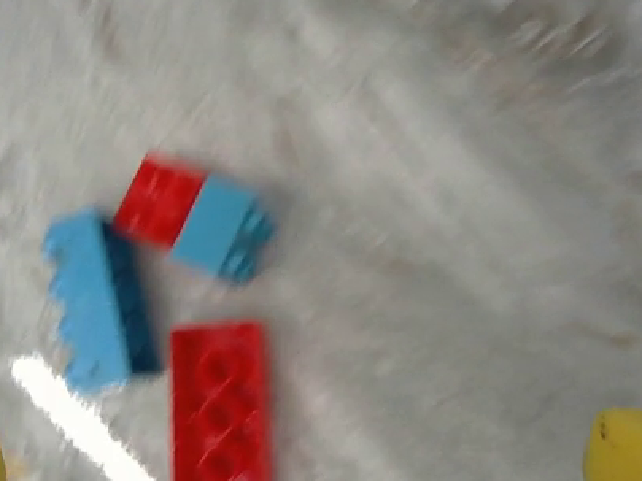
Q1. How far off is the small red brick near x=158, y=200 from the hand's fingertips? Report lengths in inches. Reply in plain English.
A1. It's 6.0 inches.

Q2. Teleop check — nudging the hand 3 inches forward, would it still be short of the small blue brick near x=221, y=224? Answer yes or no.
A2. Yes

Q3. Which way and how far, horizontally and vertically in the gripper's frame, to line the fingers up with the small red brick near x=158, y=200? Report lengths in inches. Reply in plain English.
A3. The alignment correction needed for the small red brick near x=158, y=200 in the gripper's frame is 1.9 inches left and 1.0 inches down.

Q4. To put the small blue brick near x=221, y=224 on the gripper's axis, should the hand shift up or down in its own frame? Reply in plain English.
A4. To aim directly at the small blue brick near x=221, y=224, the end effector must shift, in its own frame, down.

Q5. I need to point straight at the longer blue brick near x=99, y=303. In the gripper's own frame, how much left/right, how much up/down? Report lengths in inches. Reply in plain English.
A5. Move the gripper 2.6 inches left and 2.0 inches down.

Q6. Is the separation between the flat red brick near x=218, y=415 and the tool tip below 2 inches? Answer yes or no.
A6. No

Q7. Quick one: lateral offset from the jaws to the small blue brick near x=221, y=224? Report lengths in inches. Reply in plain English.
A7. I'd say 0.9 inches left.

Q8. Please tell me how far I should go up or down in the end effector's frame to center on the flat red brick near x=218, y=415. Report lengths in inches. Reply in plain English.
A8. The TCP, moving up or down in the gripper's own frame to center on the flat red brick near x=218, y=415, needs to go 3.3 inches down.

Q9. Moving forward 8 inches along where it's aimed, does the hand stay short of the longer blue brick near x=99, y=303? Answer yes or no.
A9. No

